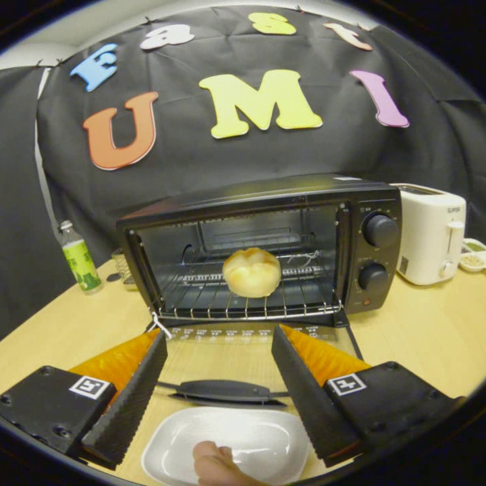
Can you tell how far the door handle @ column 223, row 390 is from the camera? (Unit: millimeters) Roughly 152 mm.
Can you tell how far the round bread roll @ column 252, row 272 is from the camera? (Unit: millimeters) Roughly 223 mm.
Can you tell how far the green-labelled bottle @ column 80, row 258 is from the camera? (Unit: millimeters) Roughly 435 mm.
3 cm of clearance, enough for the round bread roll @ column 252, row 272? No.
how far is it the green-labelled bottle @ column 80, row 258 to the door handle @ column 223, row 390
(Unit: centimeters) Roughly 44.2 cm.
